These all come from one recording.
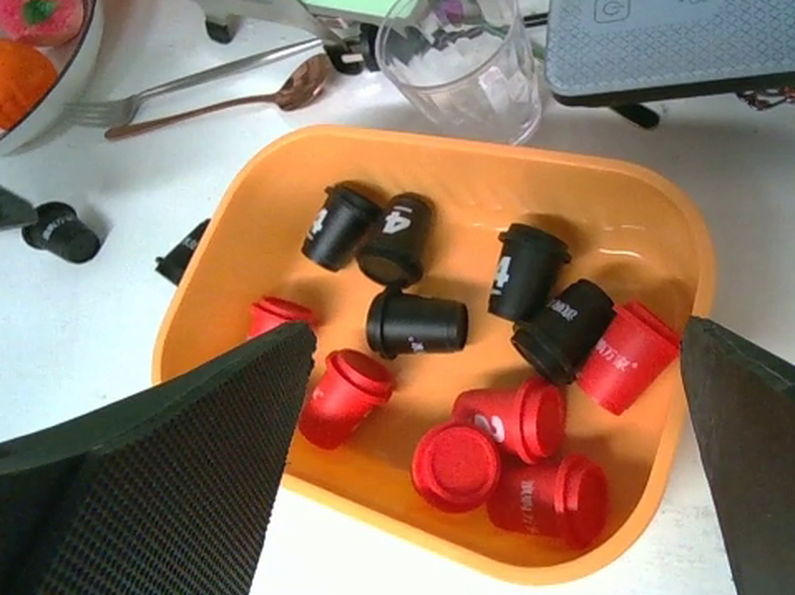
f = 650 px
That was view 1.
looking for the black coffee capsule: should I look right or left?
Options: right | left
right
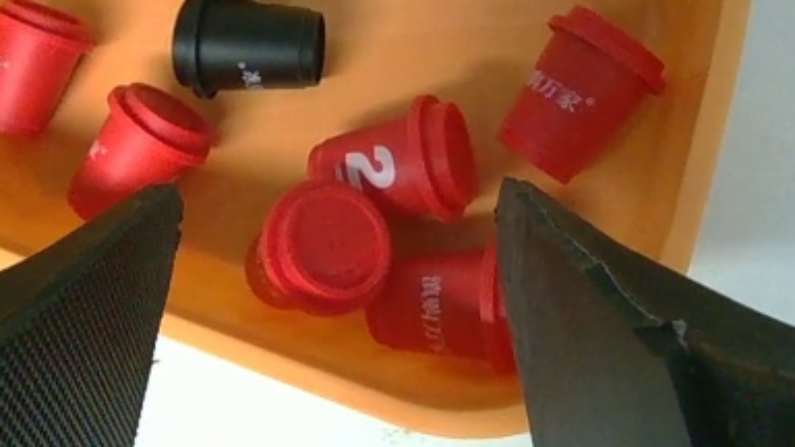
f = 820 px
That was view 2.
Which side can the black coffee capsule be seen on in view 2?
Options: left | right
left
